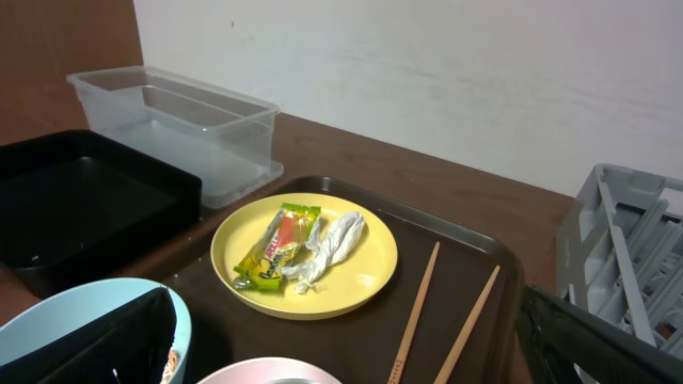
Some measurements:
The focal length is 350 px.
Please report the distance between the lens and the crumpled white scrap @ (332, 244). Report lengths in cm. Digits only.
35.4
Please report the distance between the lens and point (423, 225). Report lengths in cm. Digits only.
42.7
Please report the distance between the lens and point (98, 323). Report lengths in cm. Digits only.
7.5
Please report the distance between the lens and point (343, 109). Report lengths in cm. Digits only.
68.7
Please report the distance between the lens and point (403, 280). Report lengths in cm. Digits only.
34.5
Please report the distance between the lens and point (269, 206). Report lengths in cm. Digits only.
41.2
